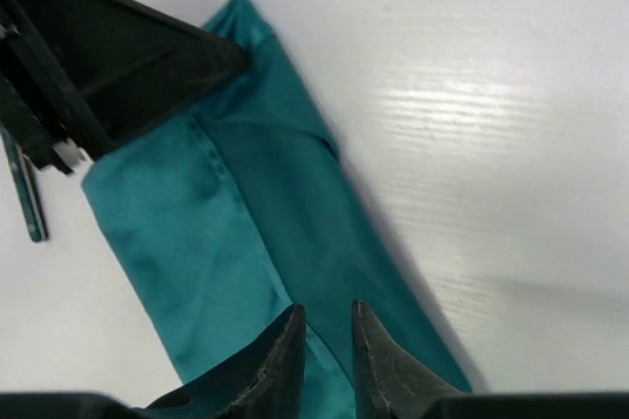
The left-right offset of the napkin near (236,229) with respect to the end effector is 5.1 centimeters to the left.
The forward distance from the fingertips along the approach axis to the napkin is 8.8 centimeters.
